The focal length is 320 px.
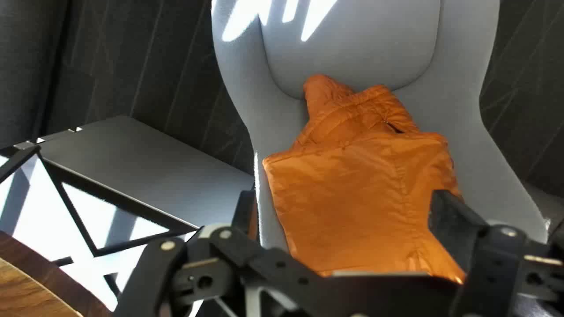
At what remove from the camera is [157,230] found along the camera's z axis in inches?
29.81

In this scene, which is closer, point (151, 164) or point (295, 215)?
point (295, 215)

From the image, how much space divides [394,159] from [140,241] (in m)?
0.59

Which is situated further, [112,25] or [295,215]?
[112,25]

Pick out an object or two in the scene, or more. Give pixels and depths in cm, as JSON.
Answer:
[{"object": "orange cloth", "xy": [353, 194], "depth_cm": 58.3}, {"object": "grey chair", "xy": [366, 49], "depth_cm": 72.2}]

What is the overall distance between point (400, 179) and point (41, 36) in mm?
1286

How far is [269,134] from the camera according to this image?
81.9 centimetres

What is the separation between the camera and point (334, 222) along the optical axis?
0.58 m

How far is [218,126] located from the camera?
1342mm

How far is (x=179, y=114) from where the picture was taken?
1.33m

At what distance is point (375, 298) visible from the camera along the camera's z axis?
8.7 cm

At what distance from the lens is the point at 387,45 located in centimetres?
71.1

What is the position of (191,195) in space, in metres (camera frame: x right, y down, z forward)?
(-0.262, 0.098, 0.917)

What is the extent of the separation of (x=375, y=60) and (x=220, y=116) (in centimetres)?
76.3

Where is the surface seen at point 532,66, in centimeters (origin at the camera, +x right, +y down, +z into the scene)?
(101.1, -38.5, 131.8)

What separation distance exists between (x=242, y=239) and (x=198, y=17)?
4.189ft

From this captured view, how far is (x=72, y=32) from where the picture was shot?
1255 mm

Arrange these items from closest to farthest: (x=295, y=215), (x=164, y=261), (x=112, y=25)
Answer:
(x=164, y=261), (x=295, y=215), (x=112, y=25)
